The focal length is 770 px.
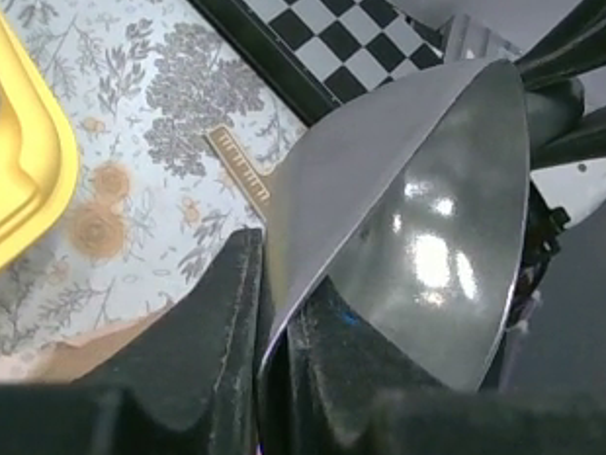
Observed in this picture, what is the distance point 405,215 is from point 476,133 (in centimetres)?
2.9

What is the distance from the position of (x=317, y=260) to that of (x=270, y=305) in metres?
0.015

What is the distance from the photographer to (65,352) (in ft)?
1.150

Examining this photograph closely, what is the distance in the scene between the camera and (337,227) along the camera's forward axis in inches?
5.19

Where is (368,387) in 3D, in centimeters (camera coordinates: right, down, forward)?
(0.7, 1.6, 7.9)

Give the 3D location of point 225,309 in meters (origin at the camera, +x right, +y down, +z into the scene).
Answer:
(-0.010, 0.011, 0.103)

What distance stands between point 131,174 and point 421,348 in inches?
17.06

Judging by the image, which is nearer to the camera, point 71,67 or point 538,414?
point 538,414

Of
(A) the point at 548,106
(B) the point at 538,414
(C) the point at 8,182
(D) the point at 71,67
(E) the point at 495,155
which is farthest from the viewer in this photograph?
(D) the point at 71,67

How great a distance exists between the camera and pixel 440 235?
0.212m

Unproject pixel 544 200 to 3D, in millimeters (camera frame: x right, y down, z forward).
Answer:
(174, -20, 559)

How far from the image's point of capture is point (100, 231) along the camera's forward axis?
1.855 feet

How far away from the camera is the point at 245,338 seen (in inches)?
3.75

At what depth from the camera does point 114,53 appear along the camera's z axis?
626 millimetres

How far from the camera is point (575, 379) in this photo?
2.404 feet

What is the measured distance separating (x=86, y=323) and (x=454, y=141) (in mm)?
392

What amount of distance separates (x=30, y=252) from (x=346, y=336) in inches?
19.05

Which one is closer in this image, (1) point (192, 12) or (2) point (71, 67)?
(2) point (71, 67)

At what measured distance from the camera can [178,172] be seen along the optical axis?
2.016ft

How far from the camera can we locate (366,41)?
715 mm

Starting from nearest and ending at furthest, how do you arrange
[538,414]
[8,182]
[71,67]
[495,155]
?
[538,414], [495,155], [8,182], [71,67]

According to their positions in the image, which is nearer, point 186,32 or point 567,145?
point 567,145

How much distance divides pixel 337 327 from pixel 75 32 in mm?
580
